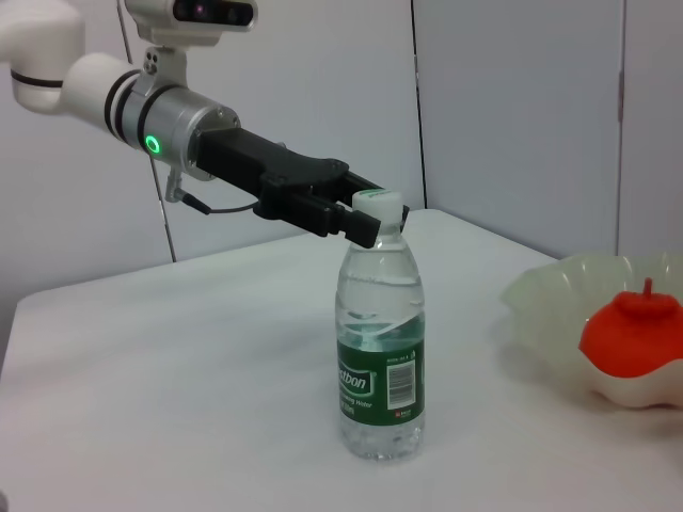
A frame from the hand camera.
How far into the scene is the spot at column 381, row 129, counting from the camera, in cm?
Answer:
approx. 97.8 centimetres
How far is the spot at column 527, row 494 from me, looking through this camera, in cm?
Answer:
approx. 40.0 centimetres
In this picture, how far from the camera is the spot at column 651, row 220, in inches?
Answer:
approx. 24.9 inches
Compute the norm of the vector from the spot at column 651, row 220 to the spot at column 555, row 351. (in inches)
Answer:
approx. 9.3 inches
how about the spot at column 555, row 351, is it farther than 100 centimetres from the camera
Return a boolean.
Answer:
false
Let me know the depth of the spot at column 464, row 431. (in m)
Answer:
approx. 0.467 metres
